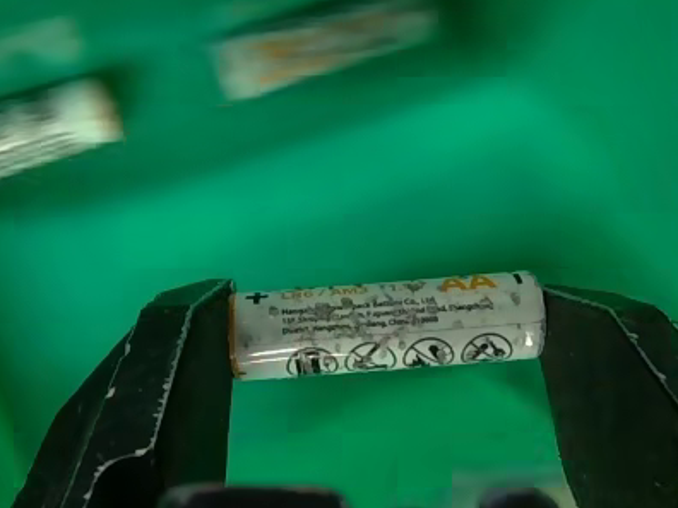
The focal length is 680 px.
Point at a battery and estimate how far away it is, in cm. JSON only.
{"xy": [457, 320], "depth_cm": 10.4}
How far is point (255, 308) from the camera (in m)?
0.111
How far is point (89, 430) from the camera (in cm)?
6.5
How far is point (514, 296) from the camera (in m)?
0.105
